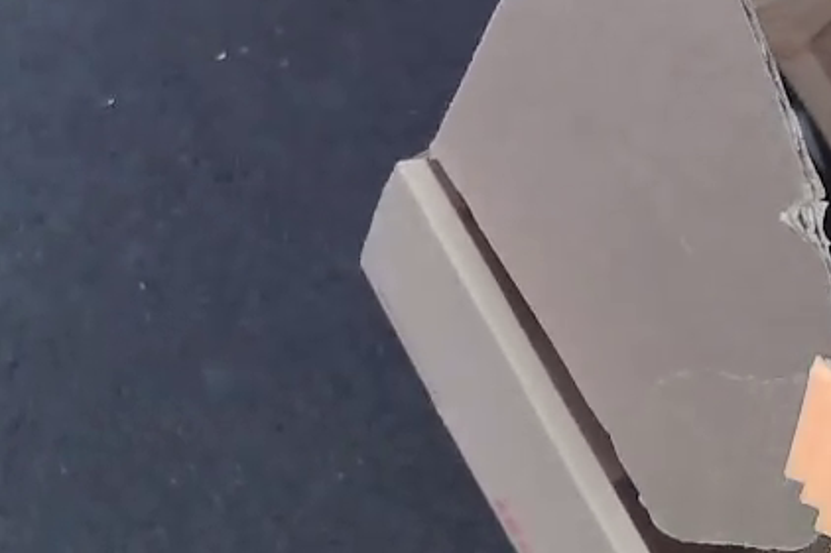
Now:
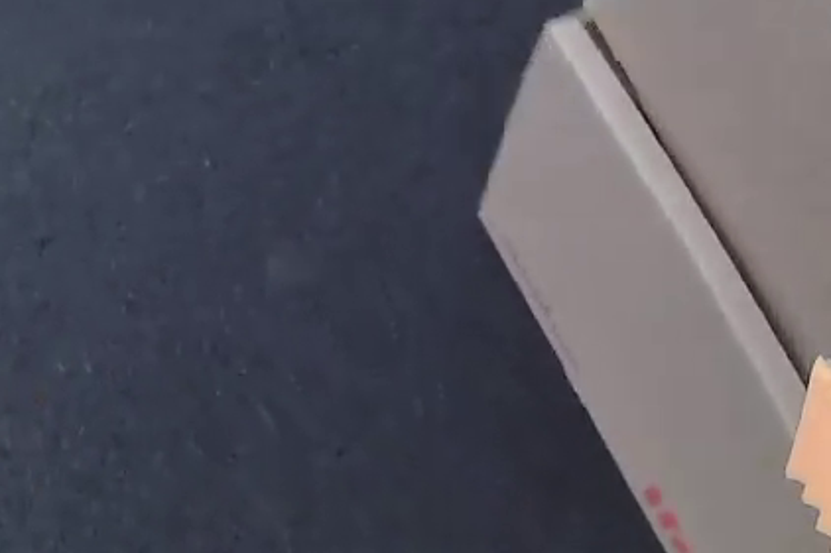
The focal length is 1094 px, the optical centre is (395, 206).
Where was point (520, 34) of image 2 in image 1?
[409, 140]
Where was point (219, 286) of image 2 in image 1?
[166, 396]
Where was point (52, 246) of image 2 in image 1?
[21, 372]
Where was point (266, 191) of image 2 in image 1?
[197, 309]
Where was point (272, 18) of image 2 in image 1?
[187, 146]
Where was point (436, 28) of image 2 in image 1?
[333, 142]
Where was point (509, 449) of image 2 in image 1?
[421, 513]
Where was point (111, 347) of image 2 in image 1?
[82, 455]
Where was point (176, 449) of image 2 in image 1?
[147, 536]
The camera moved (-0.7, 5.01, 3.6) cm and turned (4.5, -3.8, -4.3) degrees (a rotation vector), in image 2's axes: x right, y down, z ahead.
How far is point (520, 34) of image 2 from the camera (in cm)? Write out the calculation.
Same point in image 1: (409, 140)
Lens distortion: small
With the camera's turn undone = (409, 140) rotated by (-4.5, 3.8, 4.3) degrees = (483, 230)
Shift in y = 230 - 34 = 196 px
Pixels from centre = 230 - 206 = 24 px
Depth = (focal length × move down - pixels from centre × move ahead) / shift = (1094 × 5.01 - 24 × 3.6) / 196 = (5480.94 - 86.4) / 196 = 5394.54 / 196 = 27.5 cm
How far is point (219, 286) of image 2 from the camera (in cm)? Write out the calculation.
Same point in image 1: (166, 396)
Lens distortion: small
With the camera's turn undone = (166, 396) rotated by (-4.5, 3.8, 4.3) degrees = (221, 468)
Shift in y = 468 - 286 = 182 px
Pixels from centre = 468 - 206 = 262 px
Depth = (focal length × move down - pixels from centre × move ahead) / shift = (1094 × 5.01 - 262 × 3.6) / 182 = (5480.94 - 943.2) / 182 = 4537.74 / 182 = 24.9 cm
